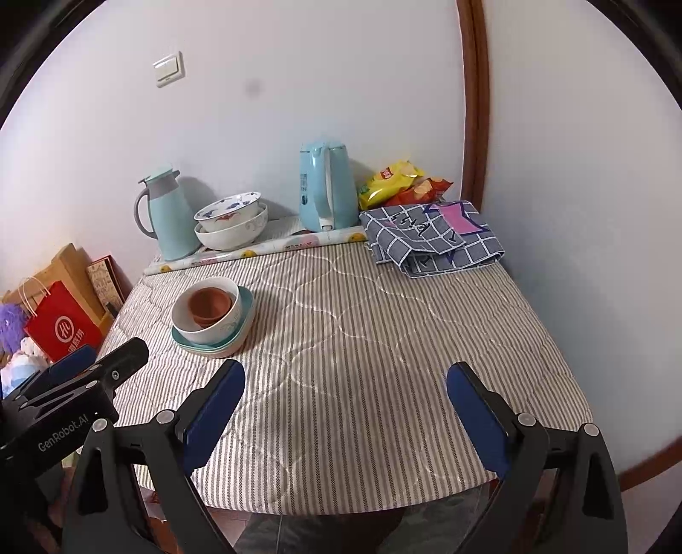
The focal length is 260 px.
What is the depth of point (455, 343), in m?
0.36
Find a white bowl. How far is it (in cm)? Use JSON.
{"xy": [226, 239], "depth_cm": 54.2}
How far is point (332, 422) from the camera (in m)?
0.29
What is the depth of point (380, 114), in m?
0.57
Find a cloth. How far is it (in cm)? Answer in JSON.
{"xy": [344, 420], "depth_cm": 29.5}
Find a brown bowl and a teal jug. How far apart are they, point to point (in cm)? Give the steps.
Brown bowl: pixel (209, 304), depth ≈ 39.2 cm
Teal jug: pixel (327, 206), depth ≈ 52.6 cm
Offset across the image ≈ 27.2 cm
Depth offset = 52.6 - 39.2 = 13.4 cm
Straight-line distance = √(offset across the image² + depth offset²) = √(27.2² + 13.4²) = 30.3 cm
